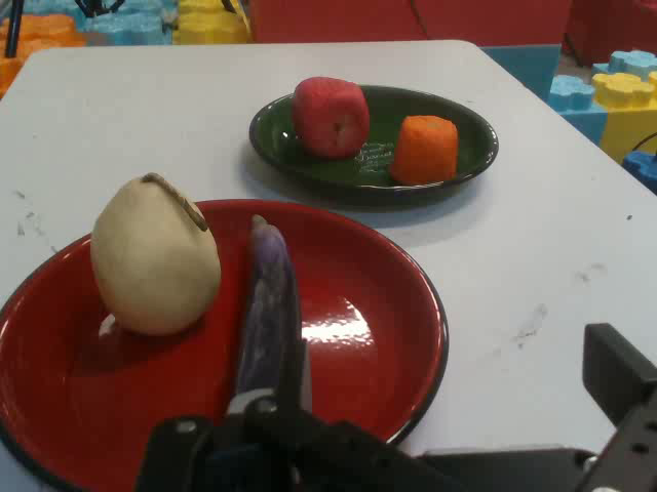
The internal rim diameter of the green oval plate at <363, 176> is 0.204 m.
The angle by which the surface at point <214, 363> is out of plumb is 89 degrees.
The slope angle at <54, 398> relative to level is 41 degrees.
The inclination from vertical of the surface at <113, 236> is 39 degrees.
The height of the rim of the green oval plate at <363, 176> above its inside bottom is 0.030 m.
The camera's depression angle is 35 degrees.
